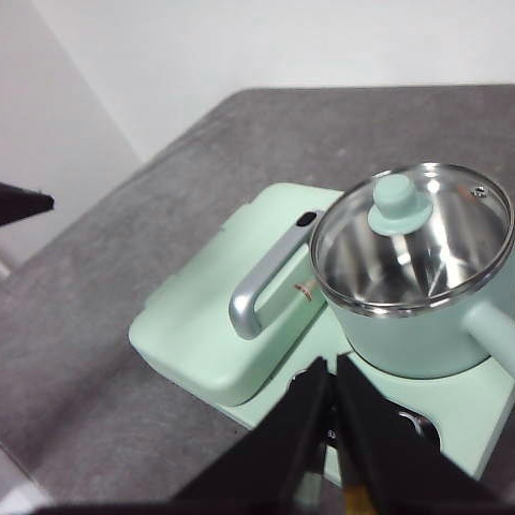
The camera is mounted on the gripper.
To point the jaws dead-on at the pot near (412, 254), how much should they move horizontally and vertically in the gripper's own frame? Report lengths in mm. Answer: 60 millimetres to the right; 53 millimetres down.
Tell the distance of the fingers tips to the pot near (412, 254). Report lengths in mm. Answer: Approximately 236 millimetres.
